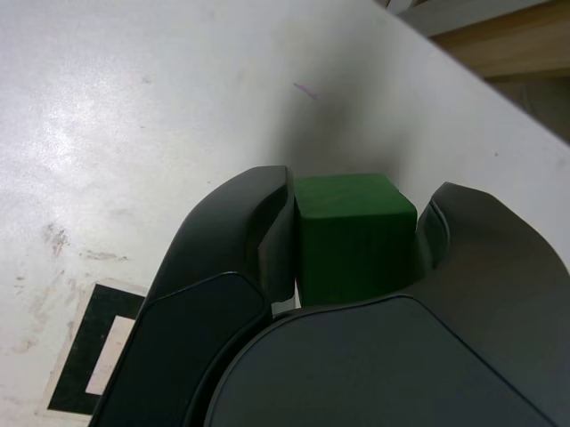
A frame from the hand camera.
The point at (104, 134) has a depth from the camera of 19.4 cm.
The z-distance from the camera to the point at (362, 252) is 10.1 cm.
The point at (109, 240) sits 21.0 cm from the camera.
